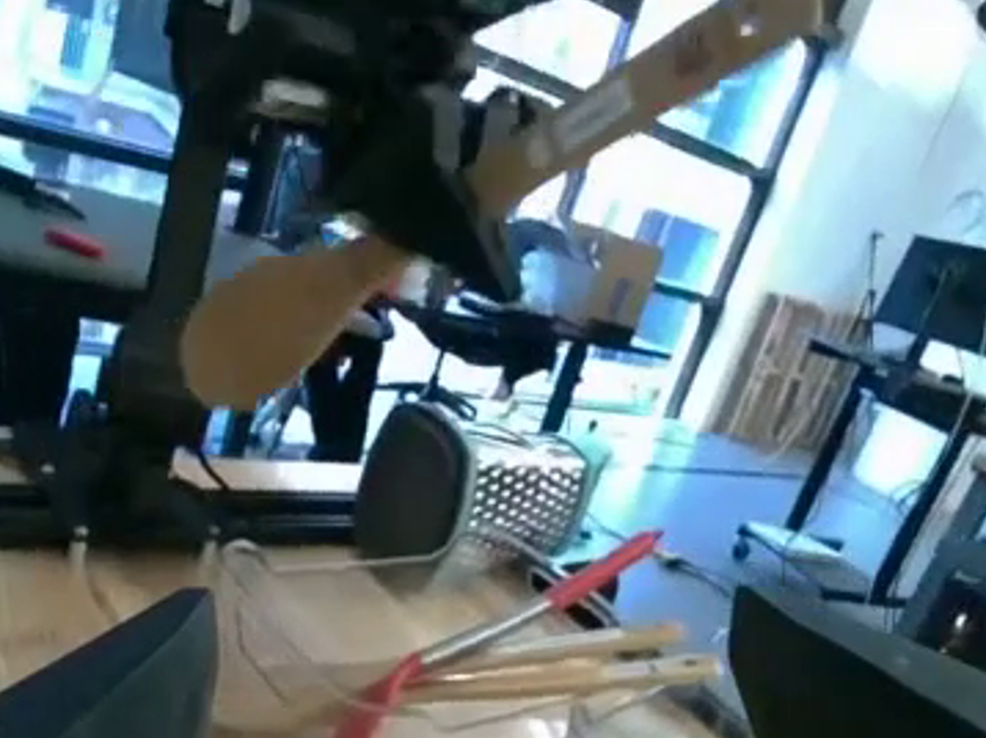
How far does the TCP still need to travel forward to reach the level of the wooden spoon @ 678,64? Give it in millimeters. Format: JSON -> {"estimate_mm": 249}
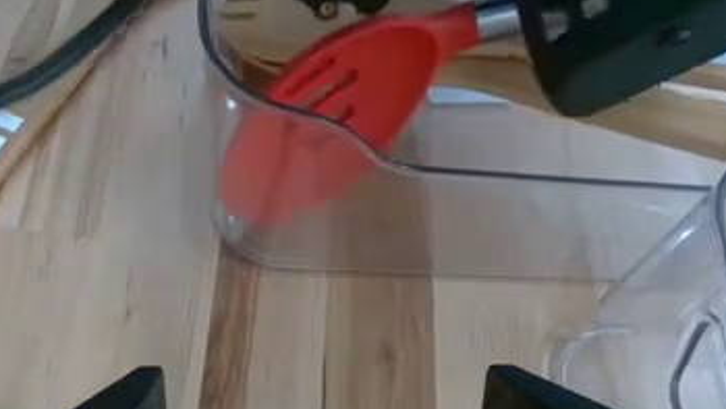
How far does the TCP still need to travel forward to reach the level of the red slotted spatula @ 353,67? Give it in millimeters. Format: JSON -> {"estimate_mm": 127}
